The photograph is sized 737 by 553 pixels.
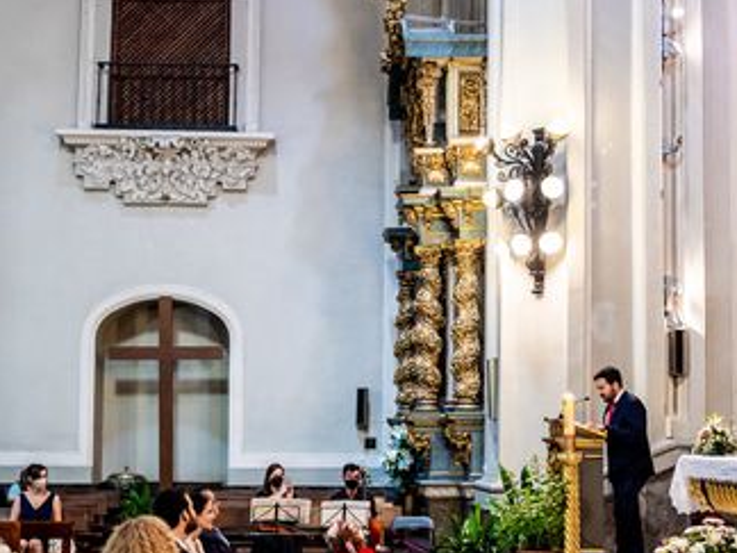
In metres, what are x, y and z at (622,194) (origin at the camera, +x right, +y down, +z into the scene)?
(2.41, -0.77, 10.64)

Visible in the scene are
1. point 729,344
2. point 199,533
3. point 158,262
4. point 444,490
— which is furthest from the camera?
point 158,262

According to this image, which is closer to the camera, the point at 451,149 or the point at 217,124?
the point at 451,149

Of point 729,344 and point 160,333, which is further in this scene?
point 160,333

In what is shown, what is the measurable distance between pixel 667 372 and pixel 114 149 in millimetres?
8130

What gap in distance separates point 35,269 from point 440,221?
18.2 ft

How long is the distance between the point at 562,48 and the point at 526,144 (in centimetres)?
109

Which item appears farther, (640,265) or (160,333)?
(160,333)

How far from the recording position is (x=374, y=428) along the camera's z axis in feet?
47.8

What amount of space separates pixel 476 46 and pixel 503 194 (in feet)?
8.66

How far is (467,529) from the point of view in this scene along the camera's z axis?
10.1 meters

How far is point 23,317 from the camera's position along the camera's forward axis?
47.6 ft

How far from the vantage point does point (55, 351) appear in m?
14.5

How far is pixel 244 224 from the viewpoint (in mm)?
14877

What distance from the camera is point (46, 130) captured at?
586 inches

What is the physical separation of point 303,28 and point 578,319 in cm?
680

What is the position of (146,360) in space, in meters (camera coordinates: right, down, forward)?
(-3.08, 1.17, 15.08)

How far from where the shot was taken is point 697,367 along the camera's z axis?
9546 millimetres

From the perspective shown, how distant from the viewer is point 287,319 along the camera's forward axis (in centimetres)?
1471

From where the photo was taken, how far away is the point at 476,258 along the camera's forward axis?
13.1 meters

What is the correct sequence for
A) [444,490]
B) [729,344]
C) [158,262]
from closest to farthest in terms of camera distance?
[729,344]
[444,490]
[158,262]

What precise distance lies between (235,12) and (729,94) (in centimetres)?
759

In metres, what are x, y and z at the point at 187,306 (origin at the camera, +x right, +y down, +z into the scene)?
(-2.52, 0.41, 15.19)
